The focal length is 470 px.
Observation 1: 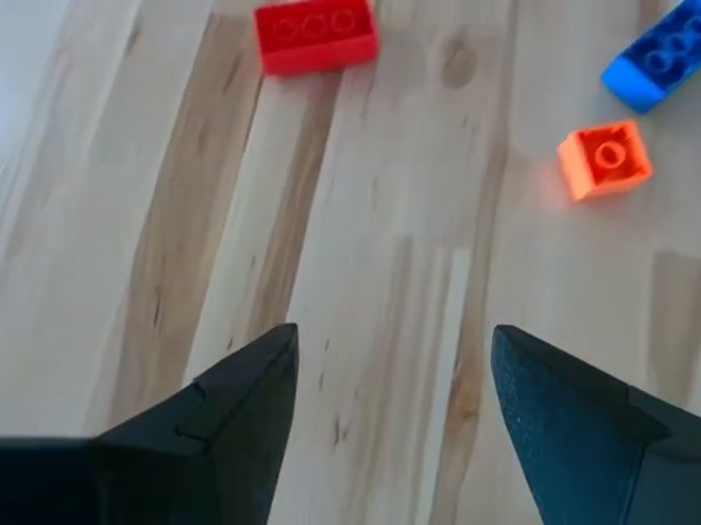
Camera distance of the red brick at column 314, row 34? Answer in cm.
25.7
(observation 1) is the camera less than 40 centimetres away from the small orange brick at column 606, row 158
Yep.
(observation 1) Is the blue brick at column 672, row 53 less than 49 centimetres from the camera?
Yep.
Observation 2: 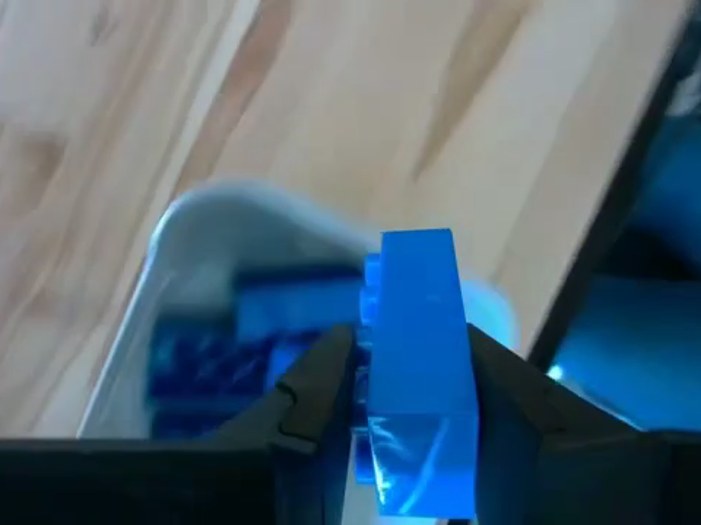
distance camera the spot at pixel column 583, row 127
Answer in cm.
28.8
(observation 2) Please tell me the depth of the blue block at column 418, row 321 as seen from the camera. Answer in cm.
10.0
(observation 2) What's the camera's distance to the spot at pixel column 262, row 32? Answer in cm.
22.2
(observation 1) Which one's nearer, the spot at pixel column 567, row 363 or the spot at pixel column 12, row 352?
spot at pixel column 567, row 363
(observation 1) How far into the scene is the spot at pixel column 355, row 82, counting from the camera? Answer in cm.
27.4
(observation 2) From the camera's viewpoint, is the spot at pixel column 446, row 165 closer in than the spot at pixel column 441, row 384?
Nope.
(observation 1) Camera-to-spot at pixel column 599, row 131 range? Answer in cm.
23.8
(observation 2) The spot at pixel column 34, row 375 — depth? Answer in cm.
22.2
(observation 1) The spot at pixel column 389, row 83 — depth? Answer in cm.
27.3
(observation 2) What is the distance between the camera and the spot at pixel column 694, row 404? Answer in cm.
53.4
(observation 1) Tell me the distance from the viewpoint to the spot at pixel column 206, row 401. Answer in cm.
6.9
